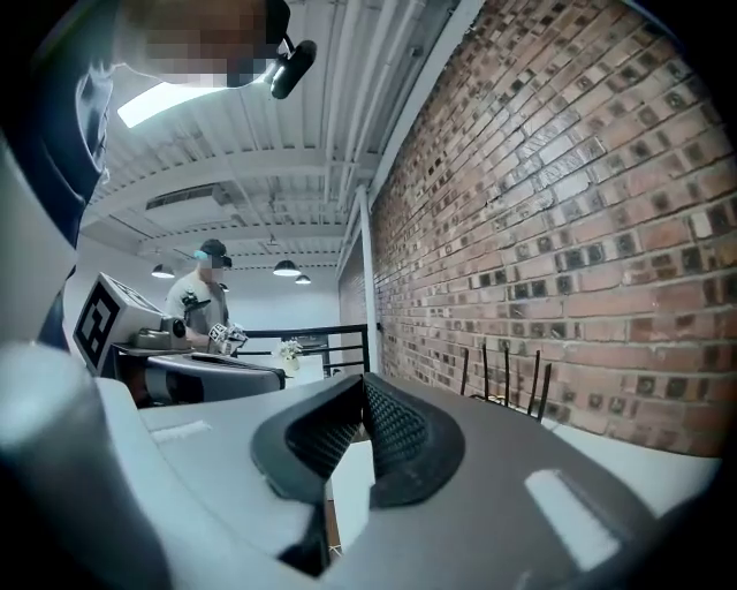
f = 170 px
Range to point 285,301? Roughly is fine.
4.0m
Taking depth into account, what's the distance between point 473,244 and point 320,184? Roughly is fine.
2.3m
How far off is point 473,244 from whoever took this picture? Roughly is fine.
0.6m
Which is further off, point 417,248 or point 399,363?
Point 399,363
